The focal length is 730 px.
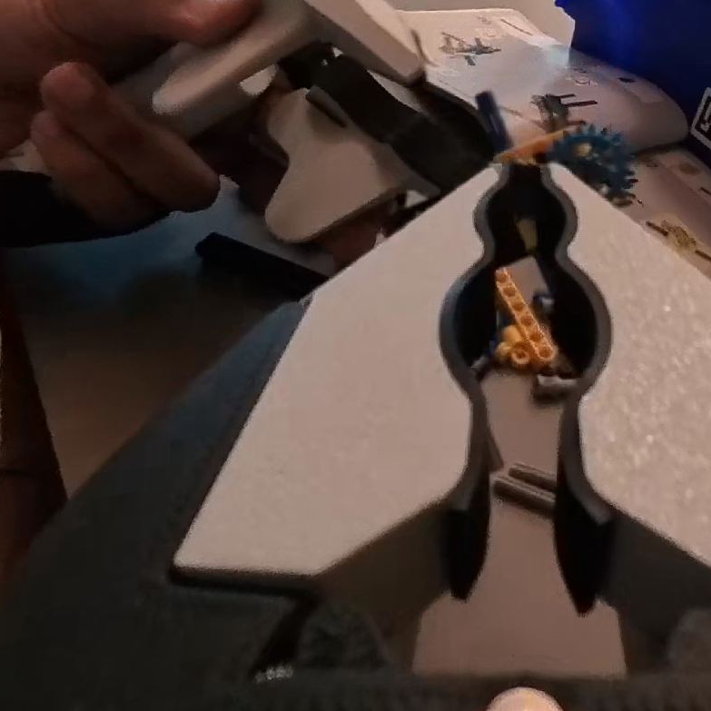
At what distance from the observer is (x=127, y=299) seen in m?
0.280

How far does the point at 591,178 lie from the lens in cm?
18.3

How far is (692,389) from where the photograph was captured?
0.254 feet

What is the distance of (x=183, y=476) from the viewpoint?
0.082m

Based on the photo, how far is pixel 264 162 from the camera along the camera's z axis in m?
0.270

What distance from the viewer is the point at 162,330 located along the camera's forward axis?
272 mm

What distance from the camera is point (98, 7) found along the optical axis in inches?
8.69

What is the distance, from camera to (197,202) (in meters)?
0.254
